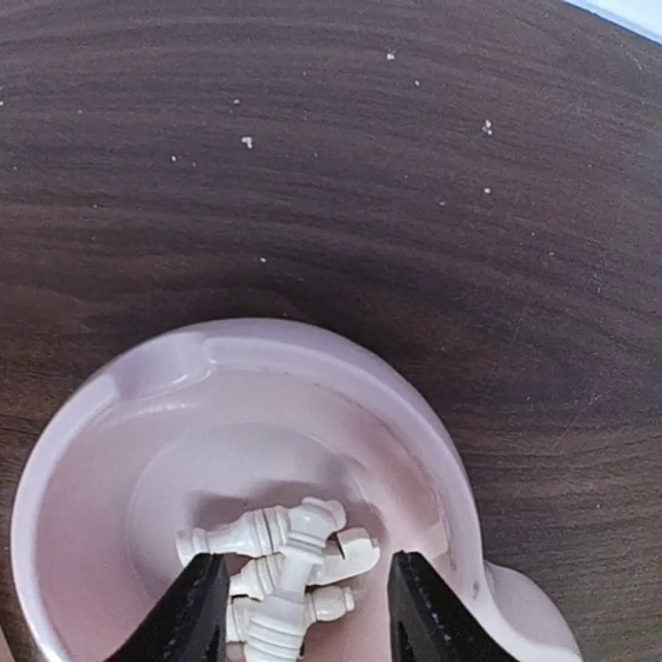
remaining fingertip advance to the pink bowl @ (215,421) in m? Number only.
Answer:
0.063
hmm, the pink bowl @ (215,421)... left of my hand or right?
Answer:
left
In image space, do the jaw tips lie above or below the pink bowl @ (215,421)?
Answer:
below
